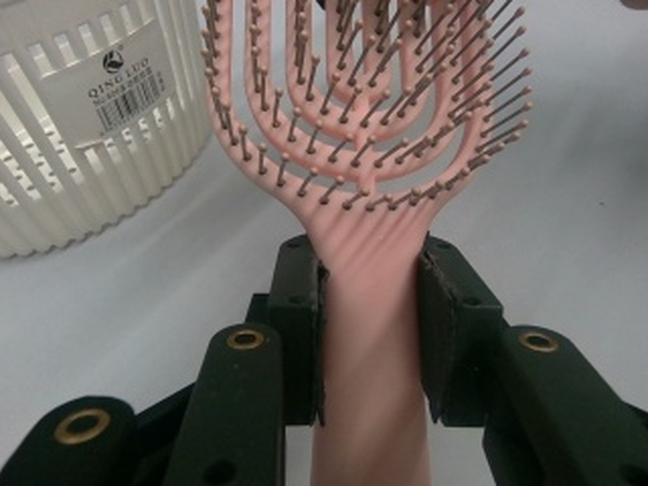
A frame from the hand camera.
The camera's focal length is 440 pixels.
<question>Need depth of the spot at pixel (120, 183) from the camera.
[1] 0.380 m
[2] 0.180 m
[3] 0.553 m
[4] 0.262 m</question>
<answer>[2]</answer>
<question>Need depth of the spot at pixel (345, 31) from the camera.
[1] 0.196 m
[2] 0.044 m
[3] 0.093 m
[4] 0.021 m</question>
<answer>[3]</answer>
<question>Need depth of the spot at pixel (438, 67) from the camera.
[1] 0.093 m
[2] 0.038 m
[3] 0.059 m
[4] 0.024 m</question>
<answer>[1]</answer>
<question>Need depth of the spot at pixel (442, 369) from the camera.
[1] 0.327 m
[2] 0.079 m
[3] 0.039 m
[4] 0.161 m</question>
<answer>[2]</answer>
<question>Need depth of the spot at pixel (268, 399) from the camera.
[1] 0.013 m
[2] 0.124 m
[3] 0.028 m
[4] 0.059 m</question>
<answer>[4]</answer>
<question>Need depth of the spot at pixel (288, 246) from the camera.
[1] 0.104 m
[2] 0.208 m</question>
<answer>[1]</answer>
